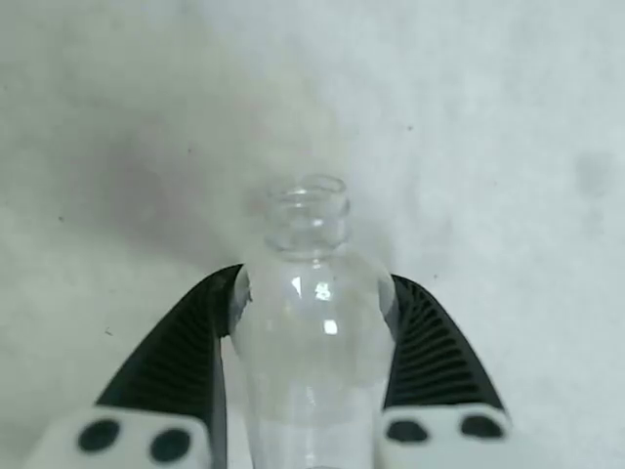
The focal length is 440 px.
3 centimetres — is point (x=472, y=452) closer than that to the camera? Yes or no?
no
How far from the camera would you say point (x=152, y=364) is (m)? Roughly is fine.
0.09
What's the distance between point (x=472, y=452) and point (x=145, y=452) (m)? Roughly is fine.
0.05
